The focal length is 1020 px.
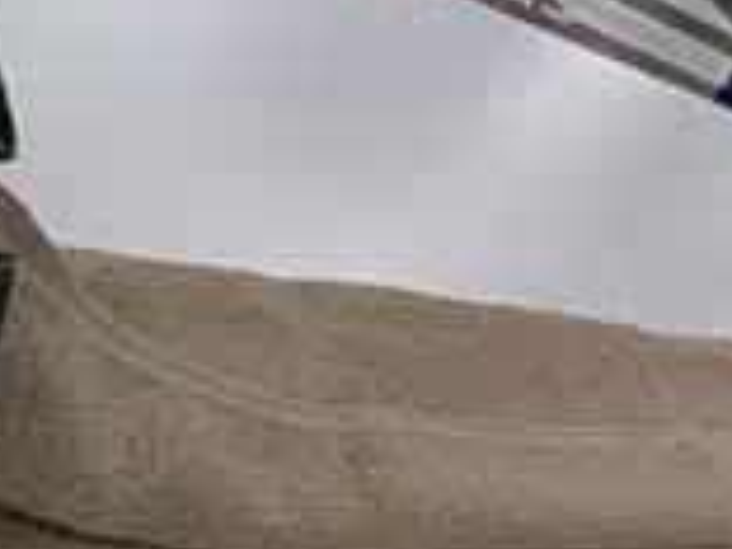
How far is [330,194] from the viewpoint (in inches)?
18.22

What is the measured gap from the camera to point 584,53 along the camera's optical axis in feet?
2.80

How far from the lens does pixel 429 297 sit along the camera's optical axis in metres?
0.42

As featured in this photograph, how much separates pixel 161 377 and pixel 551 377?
191mm

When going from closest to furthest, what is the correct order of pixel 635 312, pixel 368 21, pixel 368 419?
pixel 368 419 < pixel 635 312 < pixel 368 21

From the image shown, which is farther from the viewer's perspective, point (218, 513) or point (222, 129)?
point (222, 129)

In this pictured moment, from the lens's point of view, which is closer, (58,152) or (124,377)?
(124,377)

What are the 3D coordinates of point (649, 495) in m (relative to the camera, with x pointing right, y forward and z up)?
(0.111, 0.403, -0.085)

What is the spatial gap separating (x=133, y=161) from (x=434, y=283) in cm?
14.4

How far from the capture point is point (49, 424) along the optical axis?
25.7 centimetres

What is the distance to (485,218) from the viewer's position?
0.53 meters

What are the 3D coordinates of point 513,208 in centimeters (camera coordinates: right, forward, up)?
(8.1, 55.9, 3.7)

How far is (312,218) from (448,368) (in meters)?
0.09

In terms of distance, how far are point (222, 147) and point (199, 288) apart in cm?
11.3

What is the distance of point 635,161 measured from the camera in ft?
2.38

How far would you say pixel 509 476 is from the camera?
0.36m

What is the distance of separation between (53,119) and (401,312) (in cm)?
15.4

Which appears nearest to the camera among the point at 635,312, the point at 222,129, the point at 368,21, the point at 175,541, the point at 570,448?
the point at 175,541

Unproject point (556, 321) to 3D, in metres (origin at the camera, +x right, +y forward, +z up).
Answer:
(0.085, 0.460, -0.020)

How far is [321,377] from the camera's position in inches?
14.03

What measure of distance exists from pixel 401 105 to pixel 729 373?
22.7cm

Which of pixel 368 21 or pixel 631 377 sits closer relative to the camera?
pixel 631 377

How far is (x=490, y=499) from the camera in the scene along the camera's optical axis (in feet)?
1.15
